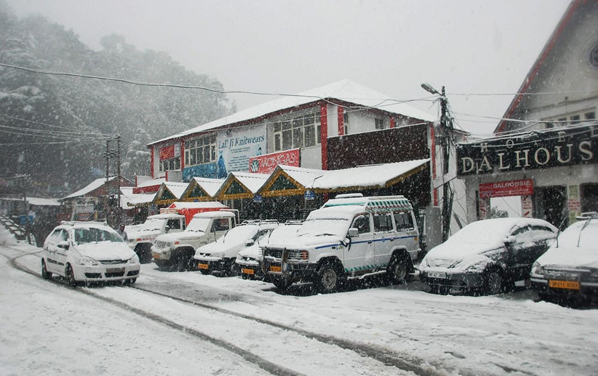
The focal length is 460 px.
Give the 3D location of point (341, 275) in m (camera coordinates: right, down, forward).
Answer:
(1.06, 2.16, 11.28)

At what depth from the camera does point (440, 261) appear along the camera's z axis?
418 inches

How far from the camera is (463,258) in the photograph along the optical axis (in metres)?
10.3

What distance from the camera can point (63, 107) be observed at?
2233 inches

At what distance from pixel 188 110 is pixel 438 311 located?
6760 cm

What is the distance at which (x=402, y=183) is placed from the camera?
18281 mm

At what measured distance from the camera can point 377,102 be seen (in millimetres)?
24438

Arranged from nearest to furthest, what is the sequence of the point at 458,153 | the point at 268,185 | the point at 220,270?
the point at 220,270
the point at 458,153
the point at 268,185

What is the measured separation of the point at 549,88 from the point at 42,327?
1731 centimetres

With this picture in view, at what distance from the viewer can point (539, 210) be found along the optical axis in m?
16.5

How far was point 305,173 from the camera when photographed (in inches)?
814

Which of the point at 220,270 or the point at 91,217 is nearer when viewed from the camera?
the point at 220,270

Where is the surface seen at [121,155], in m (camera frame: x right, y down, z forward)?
(-24.54, -4.51, 63.22)

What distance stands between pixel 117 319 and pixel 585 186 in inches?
567

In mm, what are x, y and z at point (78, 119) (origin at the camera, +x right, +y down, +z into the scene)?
(-28359, -8888, 58781)

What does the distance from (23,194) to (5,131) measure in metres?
13.6

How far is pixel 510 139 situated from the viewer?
1573 cm

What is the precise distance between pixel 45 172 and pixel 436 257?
197 feet

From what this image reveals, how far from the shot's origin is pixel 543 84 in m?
16.9

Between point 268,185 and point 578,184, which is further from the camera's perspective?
point 268,185

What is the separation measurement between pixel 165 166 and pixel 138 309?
1129 inches

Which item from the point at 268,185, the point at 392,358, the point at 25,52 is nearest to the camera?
the point at 392,358
